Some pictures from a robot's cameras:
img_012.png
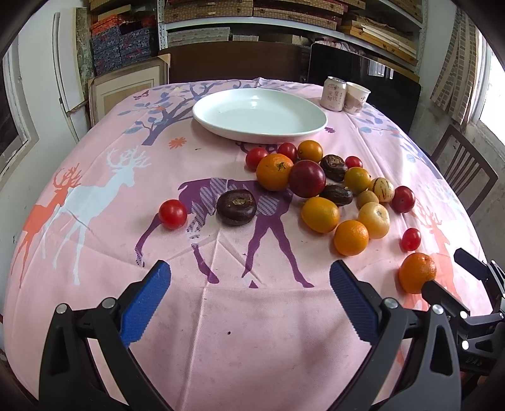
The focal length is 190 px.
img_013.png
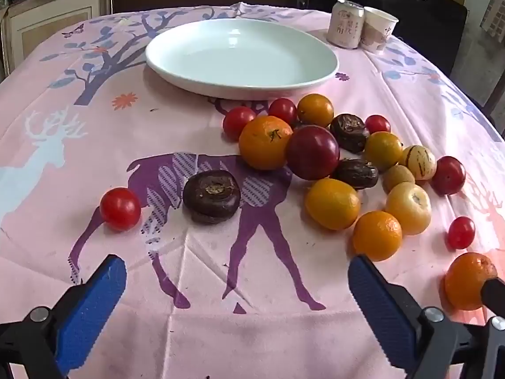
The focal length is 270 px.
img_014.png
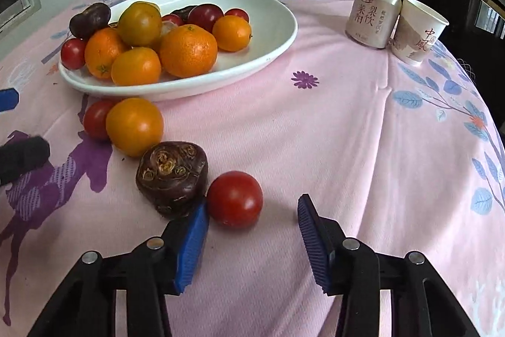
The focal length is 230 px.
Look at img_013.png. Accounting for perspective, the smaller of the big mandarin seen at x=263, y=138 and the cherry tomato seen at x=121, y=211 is the cherry tomato.
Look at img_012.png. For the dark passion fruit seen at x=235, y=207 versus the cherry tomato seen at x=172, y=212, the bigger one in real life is the dark passion fruit.
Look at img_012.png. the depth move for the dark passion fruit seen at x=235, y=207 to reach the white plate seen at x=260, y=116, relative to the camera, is farther
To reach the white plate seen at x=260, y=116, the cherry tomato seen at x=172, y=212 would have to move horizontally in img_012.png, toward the right.
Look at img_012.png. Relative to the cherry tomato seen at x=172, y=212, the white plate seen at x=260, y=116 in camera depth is farther.
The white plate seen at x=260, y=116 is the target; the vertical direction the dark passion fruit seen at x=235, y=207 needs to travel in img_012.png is up.
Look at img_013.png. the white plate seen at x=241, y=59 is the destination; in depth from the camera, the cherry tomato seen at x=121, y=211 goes farther
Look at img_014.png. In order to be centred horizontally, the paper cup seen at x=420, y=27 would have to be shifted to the left.
